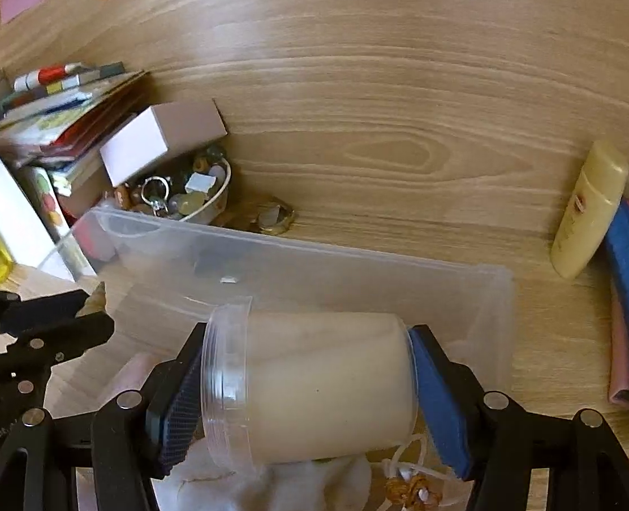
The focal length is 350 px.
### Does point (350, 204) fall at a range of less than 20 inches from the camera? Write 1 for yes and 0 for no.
1

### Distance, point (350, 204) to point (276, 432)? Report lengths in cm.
21.6 centimeters

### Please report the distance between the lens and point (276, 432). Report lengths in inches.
3.7 inches

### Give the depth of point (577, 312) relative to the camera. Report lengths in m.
0.196 meters

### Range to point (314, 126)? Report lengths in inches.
9.7 inches

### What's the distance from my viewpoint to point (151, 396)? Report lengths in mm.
75 millimeters

